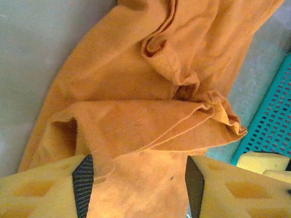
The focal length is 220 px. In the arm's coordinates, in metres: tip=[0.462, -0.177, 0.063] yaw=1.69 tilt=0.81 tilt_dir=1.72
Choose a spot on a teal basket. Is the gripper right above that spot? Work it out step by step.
Teal basket: pixel (283, 116)
Where the gripper would land: (110, 131)
Error right in the picture ≈ 0.406 m
Error up in the picture ≈ -0.192 m, ignoring height (the point only appears above the landing spot because of the viewpoint)
Picture right, in the arm's axes = (cos(yaw), sin(yaw)) = (cos(1.69), sin(1.69)) = (-0.119, 0.993)
Picture up, in the arm's axes = (-sin(yaw), cos(yaw)) = (-0.993, -0.119)
Move = error right · picture right + error up · picture up = 0.406 · (-0.119, 0.993) + (-0.192) · (-0.993, -0.119) = (0.142, 0.426) m
Target = tip + move = (0.462, -0.177) + (0.142, 0.426) = (0.604, 0.249) m
Distance to move = √(0.142² + 0.426²) = 0.449 m
Lined up (within 0.02 m)? 0.449 ≥ 0.02, so no
